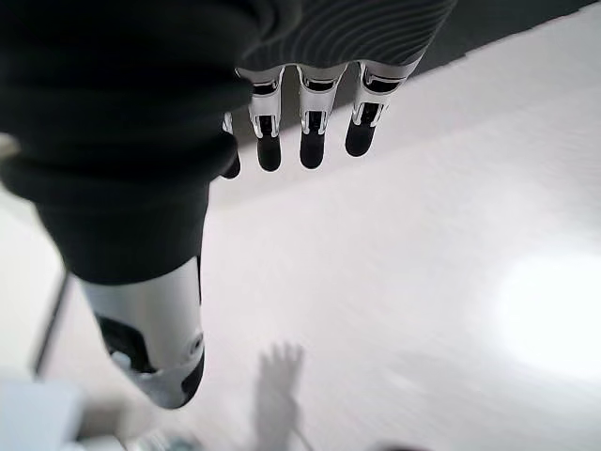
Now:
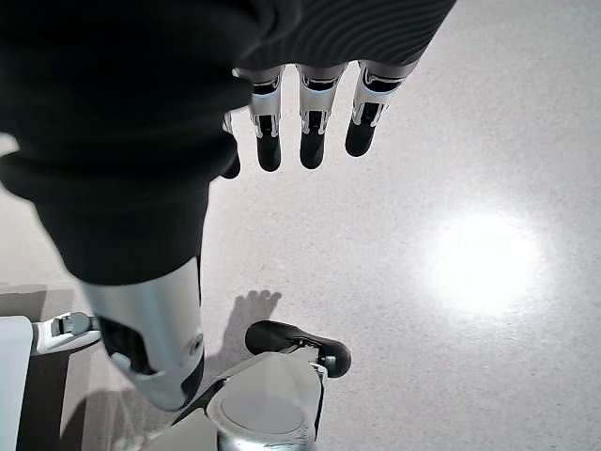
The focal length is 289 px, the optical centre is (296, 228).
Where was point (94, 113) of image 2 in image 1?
on the gripper
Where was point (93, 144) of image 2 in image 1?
on the gripper
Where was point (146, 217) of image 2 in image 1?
on the gripper
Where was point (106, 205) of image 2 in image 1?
on the gripper
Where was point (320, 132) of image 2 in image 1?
on the gripper
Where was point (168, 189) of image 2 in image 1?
on the gripper
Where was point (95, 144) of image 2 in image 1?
on the gripper
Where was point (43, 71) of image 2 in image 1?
on the gripper
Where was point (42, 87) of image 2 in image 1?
on the gripper
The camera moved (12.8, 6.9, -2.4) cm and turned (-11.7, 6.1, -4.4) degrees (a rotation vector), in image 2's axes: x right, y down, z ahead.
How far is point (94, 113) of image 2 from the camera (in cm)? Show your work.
Same point in image 1: it moves with the camera, so can't triangulate
Depth by eye ~ 4.0 cm
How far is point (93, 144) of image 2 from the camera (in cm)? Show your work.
Same point in image 1: it moves with the camera, so can't triangulate
Depth by eye ~ 4.3 cm
